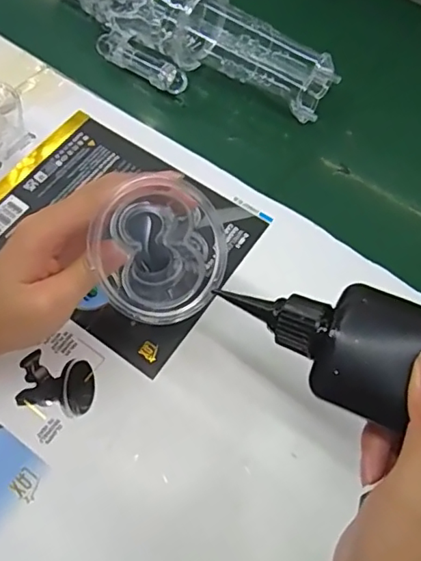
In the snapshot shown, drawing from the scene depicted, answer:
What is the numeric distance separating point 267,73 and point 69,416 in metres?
0.315

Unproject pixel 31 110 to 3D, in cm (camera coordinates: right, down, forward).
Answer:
(-15.3, -14.5, 45.8)

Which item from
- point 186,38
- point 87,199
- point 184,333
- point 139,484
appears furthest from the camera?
point 186,38

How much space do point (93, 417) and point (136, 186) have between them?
0.170m

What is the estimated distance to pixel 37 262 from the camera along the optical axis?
28.6 centimetres

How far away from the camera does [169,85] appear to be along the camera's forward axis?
46.9 cm

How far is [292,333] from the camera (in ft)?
0.806

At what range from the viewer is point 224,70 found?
1.515 feet

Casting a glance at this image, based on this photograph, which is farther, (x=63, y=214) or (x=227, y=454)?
(x=227, y=454)

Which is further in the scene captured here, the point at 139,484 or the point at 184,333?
the point at 184,333

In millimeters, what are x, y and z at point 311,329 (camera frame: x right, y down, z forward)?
(45, 22, 241)

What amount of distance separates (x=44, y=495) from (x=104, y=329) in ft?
0.349

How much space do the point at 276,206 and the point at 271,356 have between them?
11.6 cm

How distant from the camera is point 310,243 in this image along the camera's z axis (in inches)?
15.64

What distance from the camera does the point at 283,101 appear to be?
458 millimetres

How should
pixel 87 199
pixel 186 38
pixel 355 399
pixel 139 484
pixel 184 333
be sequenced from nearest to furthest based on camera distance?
1. pixel 355 399
2. pixel 87 199
3. pixel 139 484
4. pixel 184 333
5. pixel 186 38

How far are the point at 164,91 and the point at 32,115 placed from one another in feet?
0.378

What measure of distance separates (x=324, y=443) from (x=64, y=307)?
7.31 inches

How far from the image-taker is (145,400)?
0.364m

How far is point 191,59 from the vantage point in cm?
47.7

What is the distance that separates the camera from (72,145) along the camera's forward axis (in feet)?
1.463

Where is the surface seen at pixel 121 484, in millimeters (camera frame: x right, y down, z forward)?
(-54, 123, 346)

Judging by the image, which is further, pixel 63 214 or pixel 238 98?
pixel 238 98
